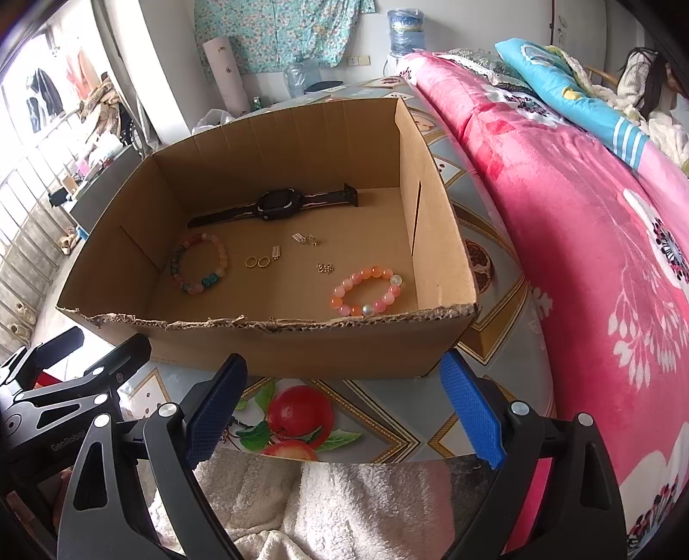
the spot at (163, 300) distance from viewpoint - 9.9 in
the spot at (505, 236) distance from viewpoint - 9.6 in
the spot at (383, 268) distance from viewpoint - 9.1 in
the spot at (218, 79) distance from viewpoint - 53.6 in
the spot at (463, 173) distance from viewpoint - 11.5 in
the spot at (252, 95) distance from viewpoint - 66.2 in
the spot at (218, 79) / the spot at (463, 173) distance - 80.5 in
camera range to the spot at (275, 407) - 7.2 in
